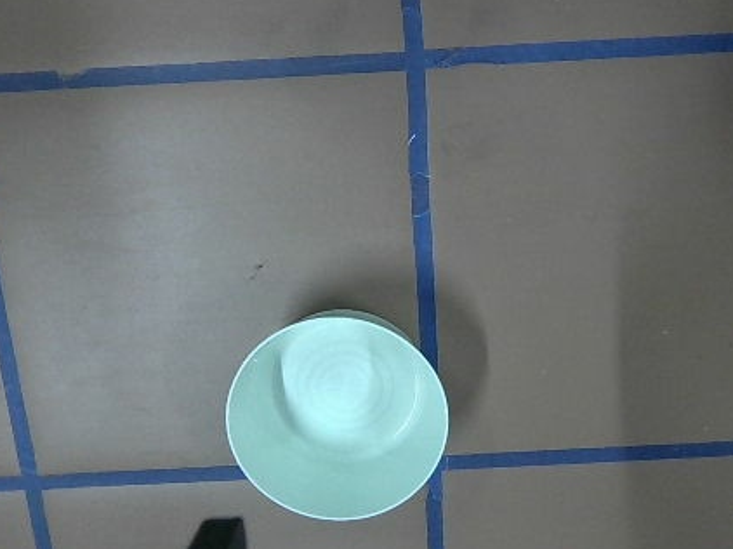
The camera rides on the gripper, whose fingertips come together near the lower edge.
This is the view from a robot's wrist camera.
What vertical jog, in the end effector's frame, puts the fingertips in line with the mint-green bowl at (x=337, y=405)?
Down by 7.4 centimetres
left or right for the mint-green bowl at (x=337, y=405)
Left
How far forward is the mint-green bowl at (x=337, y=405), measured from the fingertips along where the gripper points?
30.8 centimetres
